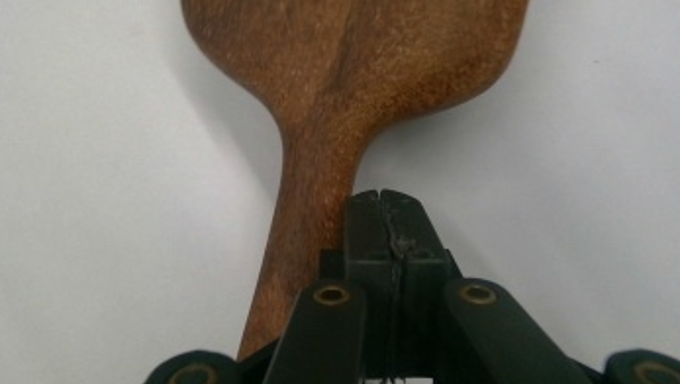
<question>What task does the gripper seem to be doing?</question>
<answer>handling a brown paddle-shaped object</answer>
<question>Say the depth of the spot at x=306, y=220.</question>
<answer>0.087 m</answer>
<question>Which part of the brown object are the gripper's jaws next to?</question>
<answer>its narrow handle</answer>
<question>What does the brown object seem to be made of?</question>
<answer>wood</answer>
